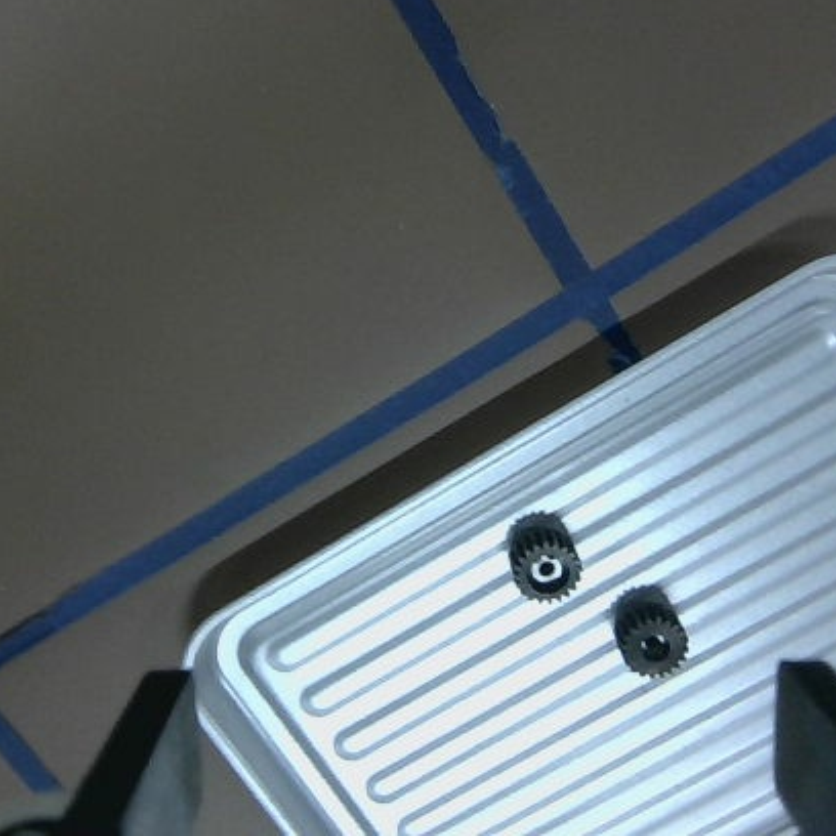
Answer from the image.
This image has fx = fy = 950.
If we cropped this photo down to only its right half, would the bearing gear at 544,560 still be in it? Answer: yes
If the image centre were the origin and the x-axis pointed left, would the bearing gear's x value be positive or negative? Answer: negative
Turning the photo upside down by spinning it 180 degrees, on which side would the ribbed metal tray at 796,468 appear, right or left? Answer: left
After the wrist spins the camera 360 degrees about its viewing axis, where does the ribbed metal tray at 796,468 appear, right or left? Answer: right
